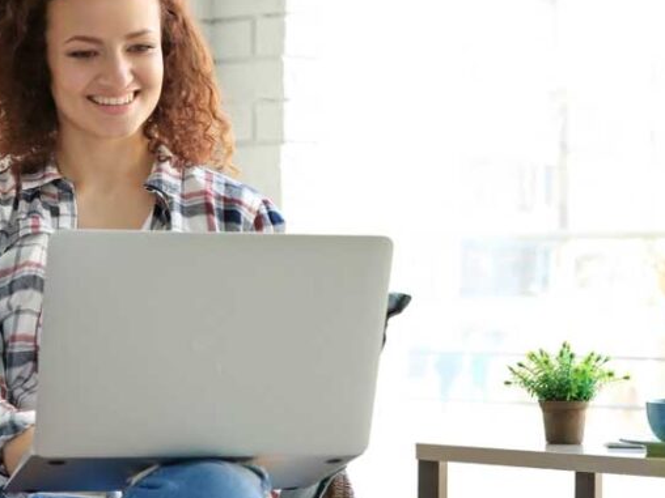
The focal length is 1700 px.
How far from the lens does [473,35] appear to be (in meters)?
5.22

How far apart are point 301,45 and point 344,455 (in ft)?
6.34

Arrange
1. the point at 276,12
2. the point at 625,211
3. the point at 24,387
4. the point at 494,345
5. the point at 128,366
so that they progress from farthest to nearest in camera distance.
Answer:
the point at 625,211
the point at 494,345
the point at 276,12
the point at 24,387
the point at 128,366

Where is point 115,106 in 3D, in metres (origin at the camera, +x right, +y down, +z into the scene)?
(-0.26, -0.17, 2.05)

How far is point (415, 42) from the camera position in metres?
3.71

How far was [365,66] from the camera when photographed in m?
3.55

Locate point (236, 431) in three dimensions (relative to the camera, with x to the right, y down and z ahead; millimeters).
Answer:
(-88, 167, 1545)

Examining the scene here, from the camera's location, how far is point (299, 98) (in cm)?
339

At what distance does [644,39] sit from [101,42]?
393 centimetres

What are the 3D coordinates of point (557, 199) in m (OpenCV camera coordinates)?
(0.79, -0.18, 6.08)

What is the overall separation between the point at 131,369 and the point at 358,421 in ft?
0.72

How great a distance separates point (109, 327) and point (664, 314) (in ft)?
15.7

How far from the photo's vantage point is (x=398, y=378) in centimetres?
358

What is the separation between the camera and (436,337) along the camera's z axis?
16.2ft

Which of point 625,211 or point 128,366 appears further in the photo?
point 625,211

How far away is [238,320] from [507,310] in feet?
13.0

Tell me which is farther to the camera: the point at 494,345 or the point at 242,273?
the point at 494,345

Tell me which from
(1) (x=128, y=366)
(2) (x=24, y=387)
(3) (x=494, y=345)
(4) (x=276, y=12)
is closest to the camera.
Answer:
(1) (x=128, y=366)

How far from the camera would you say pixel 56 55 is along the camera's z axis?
2.07 m

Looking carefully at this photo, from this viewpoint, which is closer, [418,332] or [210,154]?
[210,154]

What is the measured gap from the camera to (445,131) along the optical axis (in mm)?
4410

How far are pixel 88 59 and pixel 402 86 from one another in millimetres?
1679

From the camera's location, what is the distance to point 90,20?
206 cm
